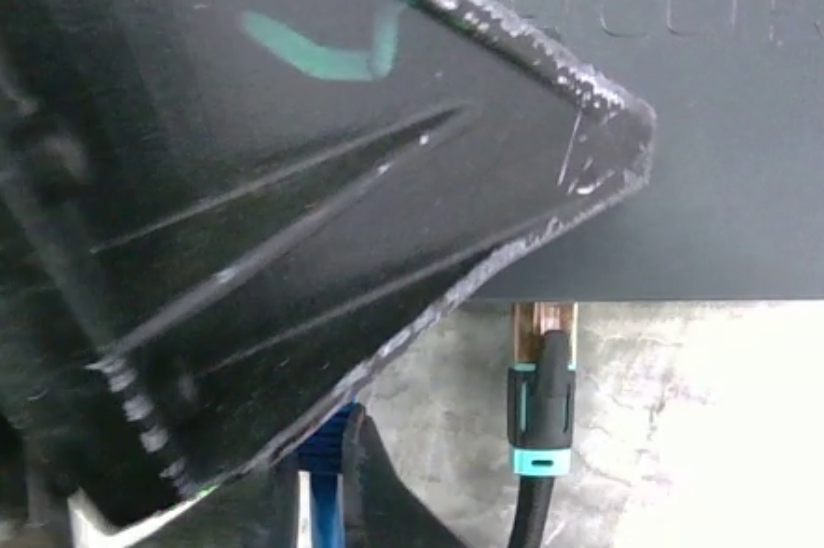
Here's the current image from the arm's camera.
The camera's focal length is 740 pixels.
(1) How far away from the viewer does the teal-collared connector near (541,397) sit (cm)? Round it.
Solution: 14 cm
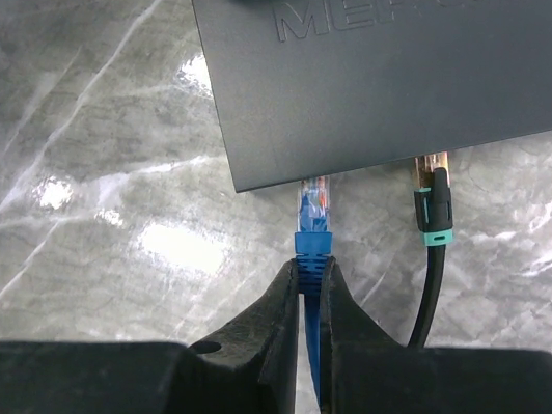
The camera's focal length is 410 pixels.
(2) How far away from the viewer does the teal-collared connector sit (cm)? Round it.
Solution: 15 cm
